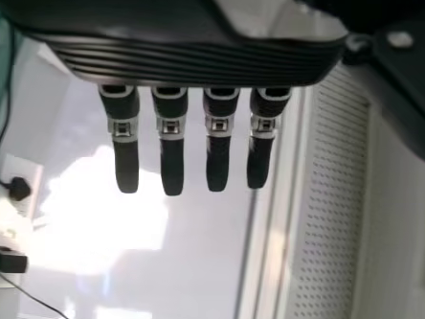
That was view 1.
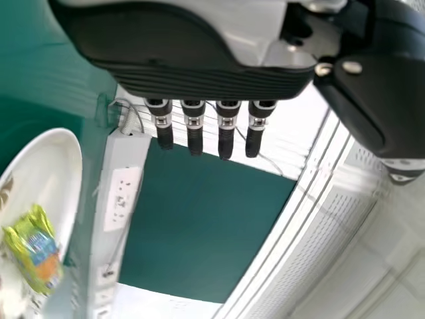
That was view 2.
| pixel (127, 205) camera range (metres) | 0.613 |
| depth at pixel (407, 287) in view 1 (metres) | 0.739 |
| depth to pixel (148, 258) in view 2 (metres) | 0.736 |
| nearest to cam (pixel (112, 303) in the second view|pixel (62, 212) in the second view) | pixel (62, 212) in the second view |
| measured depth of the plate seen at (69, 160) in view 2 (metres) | 0.295 |
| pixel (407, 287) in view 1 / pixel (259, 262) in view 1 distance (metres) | 0.366 |
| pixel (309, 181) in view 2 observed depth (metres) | 0.724 |
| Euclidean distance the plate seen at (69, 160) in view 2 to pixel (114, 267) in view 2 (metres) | 0.544 |
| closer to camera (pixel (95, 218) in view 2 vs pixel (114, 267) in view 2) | pixel (95, 218) in view 2 |
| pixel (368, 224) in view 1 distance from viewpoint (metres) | 0.856 |
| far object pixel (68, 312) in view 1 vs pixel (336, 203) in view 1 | pixel (336, 203) in view 1 |
